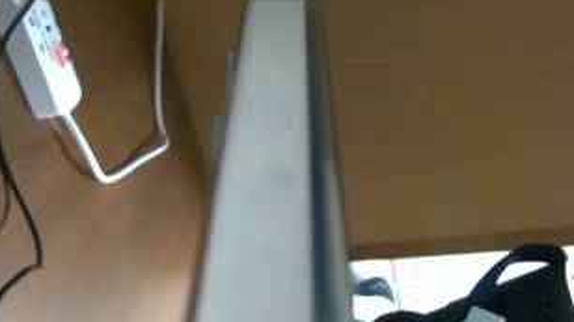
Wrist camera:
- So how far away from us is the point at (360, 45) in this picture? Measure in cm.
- 86.5 cm
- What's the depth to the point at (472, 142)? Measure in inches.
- 35.4 in
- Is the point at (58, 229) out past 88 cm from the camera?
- no
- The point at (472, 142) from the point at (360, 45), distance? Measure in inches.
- 8.6 in
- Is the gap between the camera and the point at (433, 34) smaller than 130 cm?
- yes
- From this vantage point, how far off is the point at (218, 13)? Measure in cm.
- 88.1 cm
